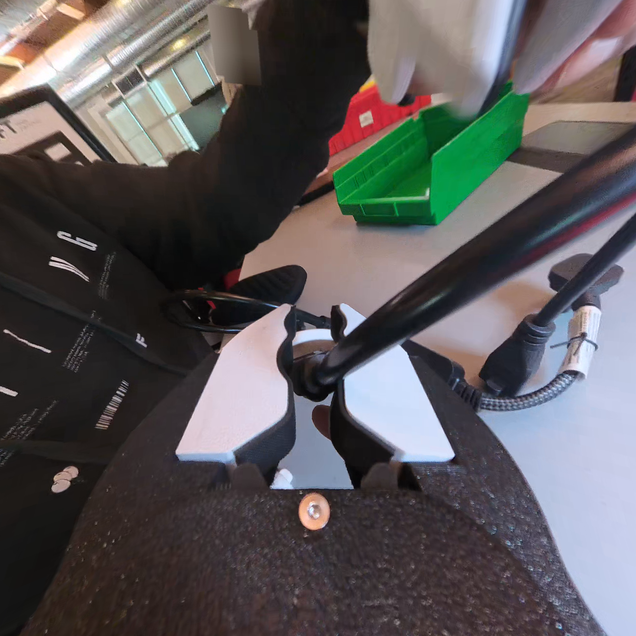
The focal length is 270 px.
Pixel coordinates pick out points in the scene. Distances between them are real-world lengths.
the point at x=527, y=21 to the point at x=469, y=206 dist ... 39.5 cm
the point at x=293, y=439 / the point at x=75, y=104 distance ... 732.6 cm
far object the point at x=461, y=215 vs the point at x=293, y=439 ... the point at x=461, y=215
